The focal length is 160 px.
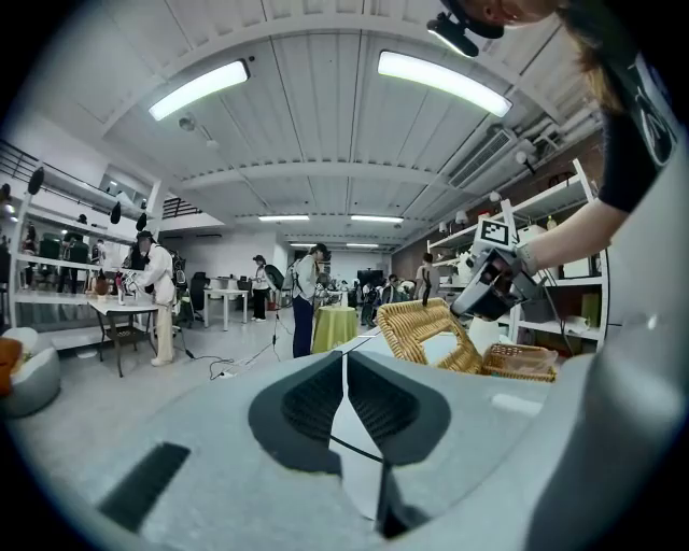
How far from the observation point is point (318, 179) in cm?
279.0

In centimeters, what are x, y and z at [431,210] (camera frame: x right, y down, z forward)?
(220.5, -154.8, 372.8)

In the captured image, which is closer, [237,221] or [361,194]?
[361,194]

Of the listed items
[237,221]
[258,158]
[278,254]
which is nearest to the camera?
[258,158]

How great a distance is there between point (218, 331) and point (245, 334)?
1.848 ft

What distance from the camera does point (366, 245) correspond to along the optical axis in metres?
5.00

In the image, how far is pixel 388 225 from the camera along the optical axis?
4655 millimetres

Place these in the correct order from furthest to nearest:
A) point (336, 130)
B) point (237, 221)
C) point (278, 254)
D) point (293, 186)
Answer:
point (278, 254), point (237, 221), point (293, 186), point (336, 130)

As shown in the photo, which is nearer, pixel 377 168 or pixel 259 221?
pixel 377 168

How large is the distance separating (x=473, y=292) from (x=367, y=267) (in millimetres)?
4899

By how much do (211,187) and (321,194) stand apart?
2.42 meters

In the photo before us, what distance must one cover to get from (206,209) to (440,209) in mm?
5797

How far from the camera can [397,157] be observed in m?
2.16

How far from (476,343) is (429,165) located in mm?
2853

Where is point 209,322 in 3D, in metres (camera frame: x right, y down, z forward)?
(-3.008, 1.148, 2.909)

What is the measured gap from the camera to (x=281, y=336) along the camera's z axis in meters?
2.81

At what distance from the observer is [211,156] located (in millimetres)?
1856

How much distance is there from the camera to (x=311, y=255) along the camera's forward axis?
1959 mm

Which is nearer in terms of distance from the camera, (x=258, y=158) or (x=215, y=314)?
(x=258, y=158)

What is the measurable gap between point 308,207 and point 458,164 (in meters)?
3.35

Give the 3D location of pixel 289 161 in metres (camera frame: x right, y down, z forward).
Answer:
(-0.912, -1.787, 2.294)

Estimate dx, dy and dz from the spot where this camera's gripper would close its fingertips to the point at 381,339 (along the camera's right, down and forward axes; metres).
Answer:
(0.136, 0.216, 0.488)

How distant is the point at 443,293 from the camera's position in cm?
278.7

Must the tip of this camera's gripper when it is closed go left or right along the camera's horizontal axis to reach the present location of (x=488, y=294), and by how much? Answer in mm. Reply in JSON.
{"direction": "right", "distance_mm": 223}

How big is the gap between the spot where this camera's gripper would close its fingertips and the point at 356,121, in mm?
2375

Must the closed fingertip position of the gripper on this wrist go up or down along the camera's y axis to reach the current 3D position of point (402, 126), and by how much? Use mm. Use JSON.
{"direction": "up", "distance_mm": 1874}

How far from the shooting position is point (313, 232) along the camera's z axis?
16.911ft
